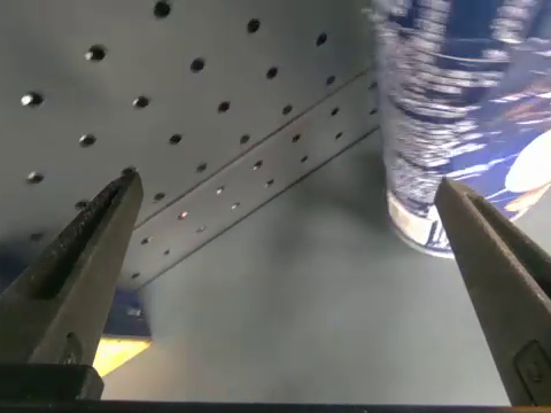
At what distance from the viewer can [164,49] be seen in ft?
0.41

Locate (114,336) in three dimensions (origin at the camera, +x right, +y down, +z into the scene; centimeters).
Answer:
(-8.4, 6.8, 19.1)

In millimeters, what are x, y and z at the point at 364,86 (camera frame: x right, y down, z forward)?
(46, -62, 198)

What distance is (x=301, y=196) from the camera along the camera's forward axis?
0.23 m

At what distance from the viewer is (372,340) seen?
7.59 inches

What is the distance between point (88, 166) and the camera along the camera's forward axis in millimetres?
144

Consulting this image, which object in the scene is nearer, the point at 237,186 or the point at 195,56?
the point at 195,56

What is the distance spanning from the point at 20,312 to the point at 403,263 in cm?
18.0

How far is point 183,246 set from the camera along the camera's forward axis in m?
0.22

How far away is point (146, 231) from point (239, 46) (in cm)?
10.5

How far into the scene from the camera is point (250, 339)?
0.21 meters

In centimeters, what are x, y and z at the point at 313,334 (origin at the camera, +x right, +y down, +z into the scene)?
(2.0, 6.9, 20.1)

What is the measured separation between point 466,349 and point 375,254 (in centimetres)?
6.2

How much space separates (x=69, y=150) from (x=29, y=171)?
0.62 inches

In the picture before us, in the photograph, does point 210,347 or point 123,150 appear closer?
point 123,150

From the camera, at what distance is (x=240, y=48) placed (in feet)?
0.46

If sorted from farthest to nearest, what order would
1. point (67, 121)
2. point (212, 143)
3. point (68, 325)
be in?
point (212, 143)
point (67, 121)
point (68, 325)

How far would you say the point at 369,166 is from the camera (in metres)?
0.23

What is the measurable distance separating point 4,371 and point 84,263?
1.11 inches

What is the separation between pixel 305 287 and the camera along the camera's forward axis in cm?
21.2

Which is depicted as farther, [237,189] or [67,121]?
[237,189]

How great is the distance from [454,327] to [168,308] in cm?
15.7

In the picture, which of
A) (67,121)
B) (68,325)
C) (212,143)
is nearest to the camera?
(68,325)
